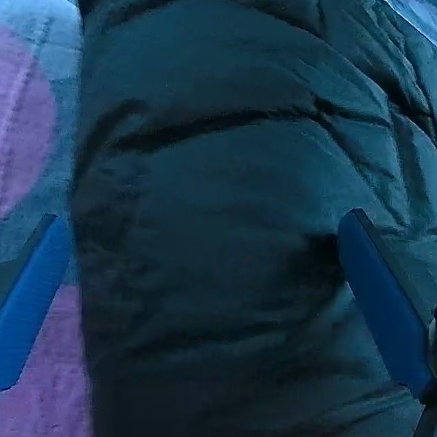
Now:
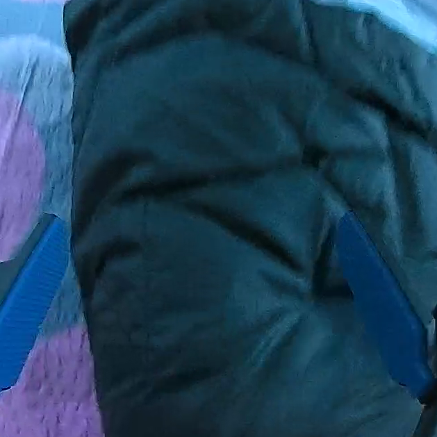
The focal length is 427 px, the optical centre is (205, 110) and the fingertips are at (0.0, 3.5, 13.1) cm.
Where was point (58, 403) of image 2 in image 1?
[55, 364]
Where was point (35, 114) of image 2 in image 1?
[48, 68]
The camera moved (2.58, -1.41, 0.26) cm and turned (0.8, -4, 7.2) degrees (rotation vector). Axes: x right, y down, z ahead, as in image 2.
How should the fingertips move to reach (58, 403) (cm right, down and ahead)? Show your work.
Match in image 1: (55, 364)
Lens distortion: too large to triangulate
Estimated depth ≈ 14.6 cm
Right of the camera ≈ -6.4 cm
Down from the camera ≈ 12.8 cm
From the fingertips = (right, down, depth) − fingertips = (-6.4, 12.8, 14.6) − (0.0, 3.5, 13.1) = (-6.4, 9.3, 1.5) cm
Between the fingers? no
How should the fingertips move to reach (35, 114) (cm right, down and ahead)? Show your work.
Match in image 1: (48, 68)
Lens distortion: large, but it mostly cancels out here
Corrected for the turn = (48, 68) rotated by (-0.8, 4, -7.2) degrees = (78, 93)
Disparity in x = 78 − 35 = 43 px
Pixels from centre = 78 − 205 = -127 px
Depth = (focal length × move right − pixels from centre × move ahead) / disparity = (427 × 2.58 − (-127) × 0.26) / 43 = (1101.66 − (-33.02)) / 43 = 1134.68 / 43 = 26.4 cm
Right of the camera ≈ -11.1 cm
Down from the camera ≈ 0.3 cm
From the fingertips = (right, down, depth) − fingertips = (-11.1, 0.3, 26.4) − (0.0, 3.5, 13.1) = (-11.1, -3.2, 13.3) cm
Between the fingers? no
